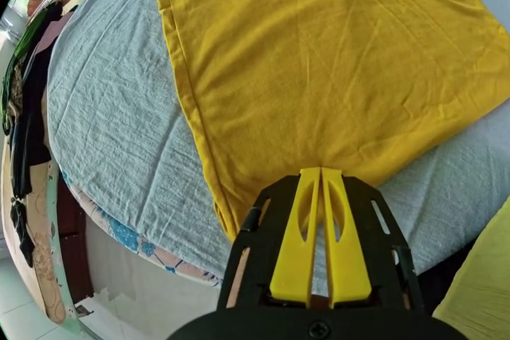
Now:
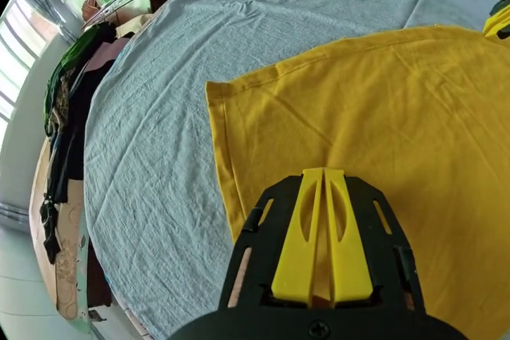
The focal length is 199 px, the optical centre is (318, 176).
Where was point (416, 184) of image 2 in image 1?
[313, 10]
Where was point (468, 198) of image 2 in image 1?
[363, 21]
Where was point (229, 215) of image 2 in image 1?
[169, 49]
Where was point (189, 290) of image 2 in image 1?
[131, 129]
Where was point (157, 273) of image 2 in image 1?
[107, 132]
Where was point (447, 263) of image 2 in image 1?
[349, 59]
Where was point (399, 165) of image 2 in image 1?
[298, 0]
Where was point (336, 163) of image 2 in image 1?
[250, 3]
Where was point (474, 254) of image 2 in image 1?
[377, 57]
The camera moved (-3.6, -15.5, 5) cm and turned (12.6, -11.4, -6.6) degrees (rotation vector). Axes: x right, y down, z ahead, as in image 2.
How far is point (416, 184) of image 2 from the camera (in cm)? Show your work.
In image 1: (313, 10)
Lens distortion: too large to triangulate
Depth ~ 17.1 cm
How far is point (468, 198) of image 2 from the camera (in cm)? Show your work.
In image 1: (363, 21)
Lens distortion: too large to triangulate
Depth ~ 16.5 cm
